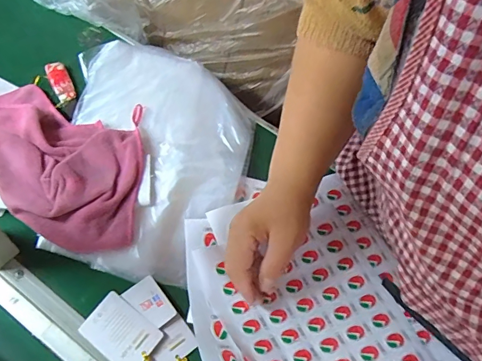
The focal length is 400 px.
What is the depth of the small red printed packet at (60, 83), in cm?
53.1
